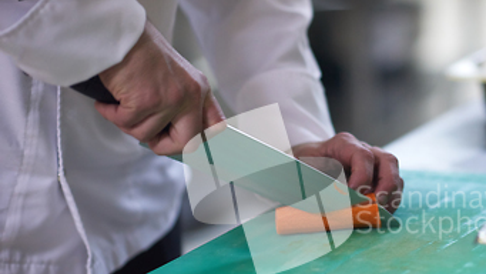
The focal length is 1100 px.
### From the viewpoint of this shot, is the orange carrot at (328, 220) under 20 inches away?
no

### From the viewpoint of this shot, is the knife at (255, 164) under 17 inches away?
no

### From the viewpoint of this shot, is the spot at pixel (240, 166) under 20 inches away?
no

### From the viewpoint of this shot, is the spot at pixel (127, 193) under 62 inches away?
yes

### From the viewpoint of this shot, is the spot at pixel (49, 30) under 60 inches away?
yes

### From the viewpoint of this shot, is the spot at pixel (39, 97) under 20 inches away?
no

